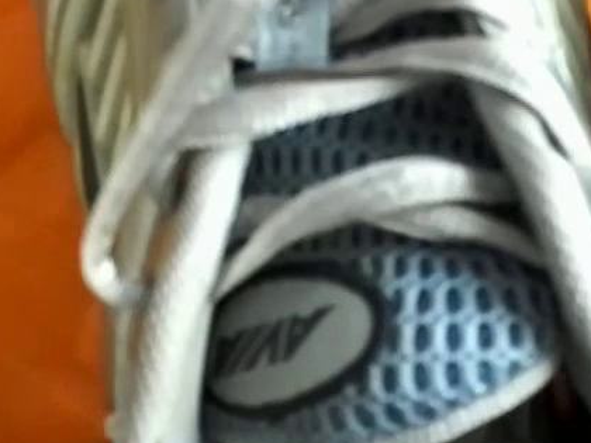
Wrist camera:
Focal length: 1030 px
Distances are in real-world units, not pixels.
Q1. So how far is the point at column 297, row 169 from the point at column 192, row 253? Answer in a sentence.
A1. The 3D distance between the point at column 297, row 169 and the point at column 192, row 253 comes to 1.6 cm.

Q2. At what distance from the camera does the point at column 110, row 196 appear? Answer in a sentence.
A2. By my estimate, the point at column 110, row 196 is 12.6 cm from the camera.

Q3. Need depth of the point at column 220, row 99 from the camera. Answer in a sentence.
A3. From the lens, the point at column 220, row 99 is about 12.4 cm away.

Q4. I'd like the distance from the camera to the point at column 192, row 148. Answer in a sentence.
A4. The image puts the point at column 192, row 148 at a depth of 12.6 cm.

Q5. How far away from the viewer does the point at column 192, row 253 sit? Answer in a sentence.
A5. The point at column 192, row 253 is at a depth of 12.3 cm.

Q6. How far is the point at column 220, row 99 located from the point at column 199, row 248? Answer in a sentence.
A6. The point at column 220, row 99 and the point at column 199, row 248 sit about 1.8 cm from each other.

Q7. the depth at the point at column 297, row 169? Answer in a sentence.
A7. The point at column 297, row 169 is at a depth of 12.7 cm.

